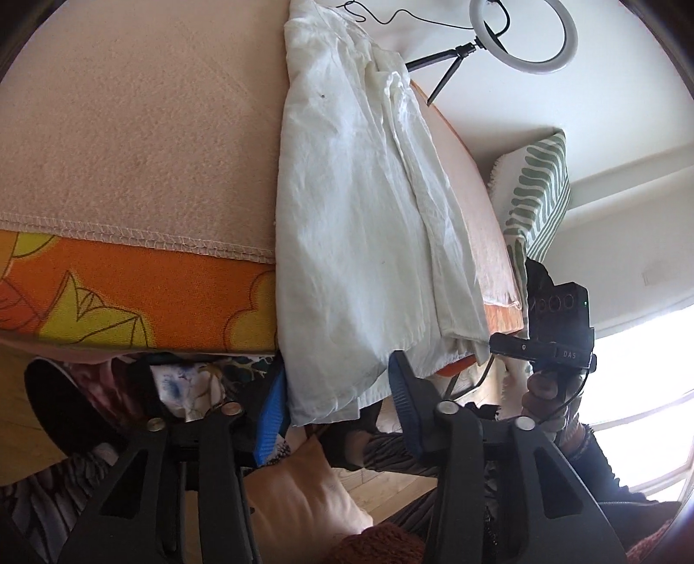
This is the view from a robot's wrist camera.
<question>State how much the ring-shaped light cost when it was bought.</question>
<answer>I can't tell what the ring-shaped light cost from the photo.</answer>
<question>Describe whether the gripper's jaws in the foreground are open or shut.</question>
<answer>Open, with a gap between them</answer>
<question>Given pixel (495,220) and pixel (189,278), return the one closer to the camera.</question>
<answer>pixel (189,278)</answer>
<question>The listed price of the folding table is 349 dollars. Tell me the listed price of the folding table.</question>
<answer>The folding table's listed price is 349 dollars.</answer>
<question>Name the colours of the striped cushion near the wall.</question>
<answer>The striped cushion is green and white.</answer>
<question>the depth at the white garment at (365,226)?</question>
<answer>15.2 cm</answer>
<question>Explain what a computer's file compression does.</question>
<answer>File compression reduces the amount of storage space that a file takes up.</answer>
